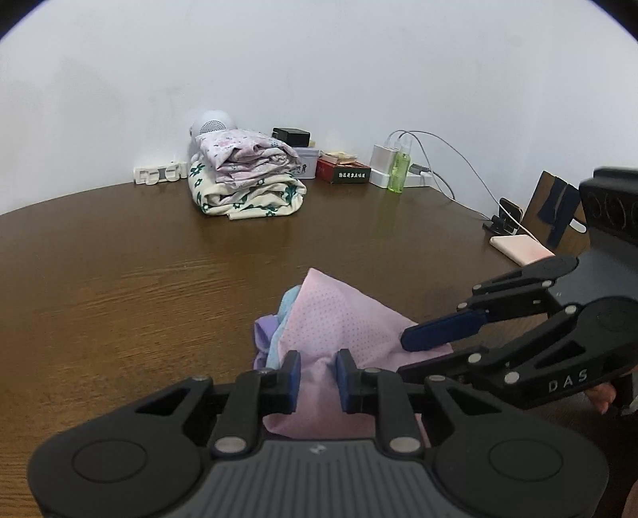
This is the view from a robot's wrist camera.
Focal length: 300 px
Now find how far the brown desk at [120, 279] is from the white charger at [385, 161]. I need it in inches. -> about 21.8 in
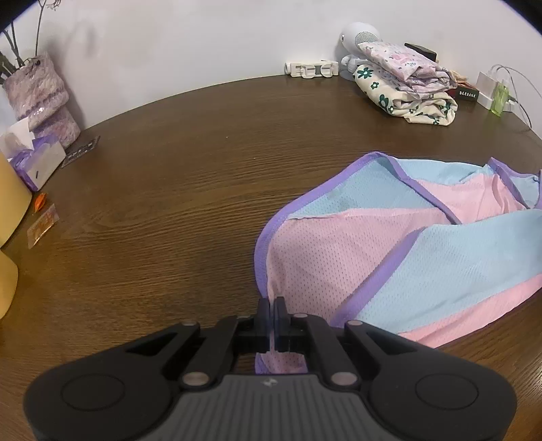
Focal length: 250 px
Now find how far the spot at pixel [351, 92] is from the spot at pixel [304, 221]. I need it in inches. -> about 12.8 in
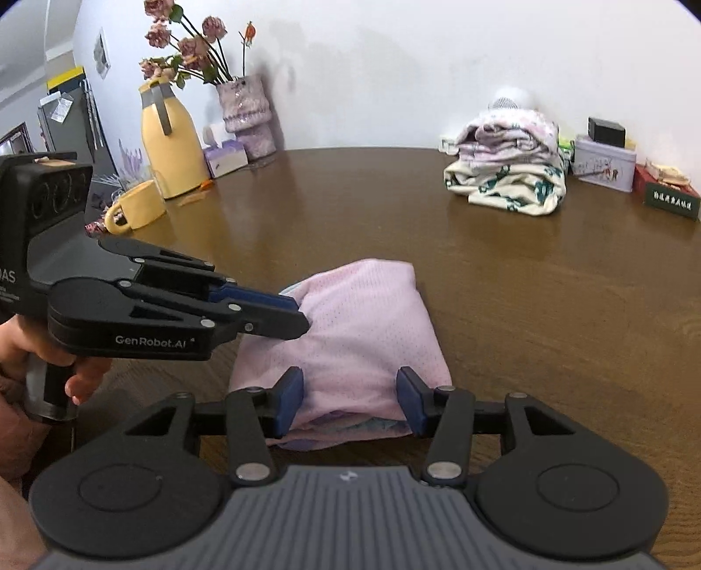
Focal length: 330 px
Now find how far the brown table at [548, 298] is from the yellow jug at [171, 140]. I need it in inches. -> about 30.9 in
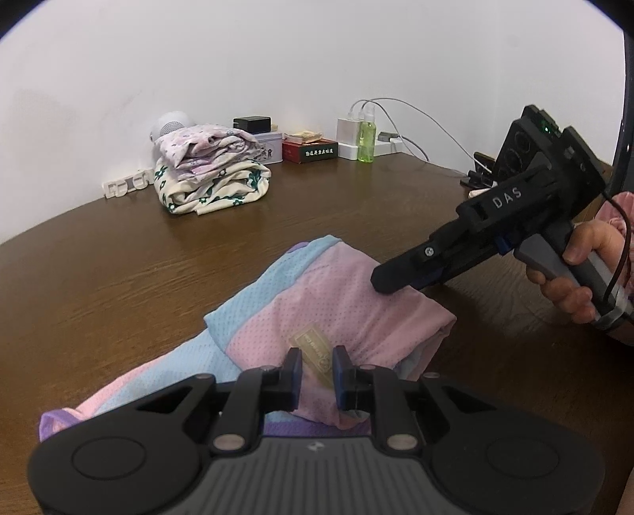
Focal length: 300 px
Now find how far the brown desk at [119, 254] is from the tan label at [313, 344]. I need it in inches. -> about 10.1 in
